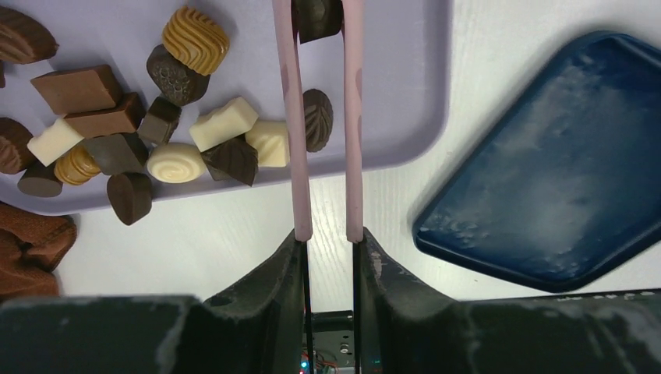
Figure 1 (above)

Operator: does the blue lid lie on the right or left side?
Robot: right
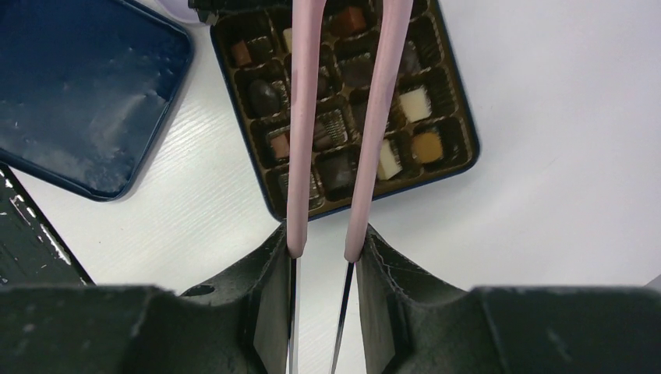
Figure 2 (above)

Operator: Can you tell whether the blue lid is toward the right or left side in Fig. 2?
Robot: left
